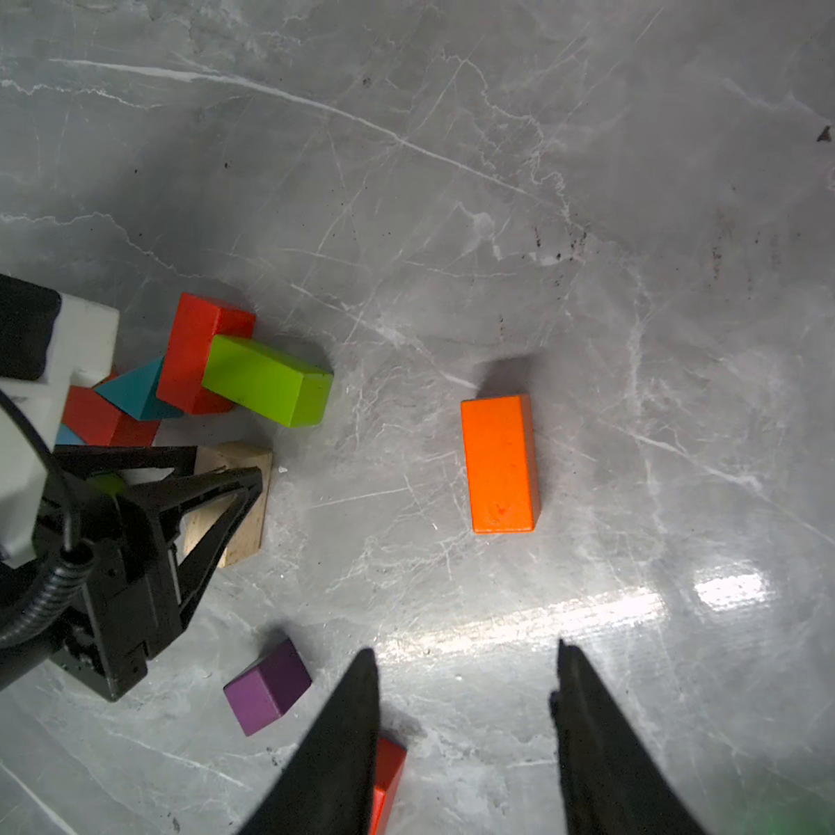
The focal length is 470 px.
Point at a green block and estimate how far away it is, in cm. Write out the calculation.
Position in the image: (260, 378)
Endpoints: (209, 356), (324, 406)
Size in the image = sqrt((324 - 209)**2 + (406 - 356)**2) = 125 px
True size ~ 6.9 cm
Depth = focal length * true size / size in the image = 470 * 6.9 / 125 = 25.9 cm
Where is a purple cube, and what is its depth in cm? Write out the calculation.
Position in the image: (274, 682)
Endpoints: (251, 666), (286, 711)
Size in the image = sqrt((286 - 251)**2 + (711 - 666)**2) = 57 px
True size ~ 3.0 cm
Depth = focal length * true size / size in the image = 470 * 3.0 / 57 = 24.7 cm
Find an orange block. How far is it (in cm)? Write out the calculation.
Position in the image: (497, 422)
Endpoints: (467, 468), (535, 462)
Size in the image = sqrt((535 - 467)**2 + (468 - 462)**2) = 68 px
True size ~ 3.2 cm
Depth = focal length * true size / size in the image = 470 * 3.2 / 68 = 22.1 cm
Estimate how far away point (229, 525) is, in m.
0.234
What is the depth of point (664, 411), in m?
0.226
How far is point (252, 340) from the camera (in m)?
0.283
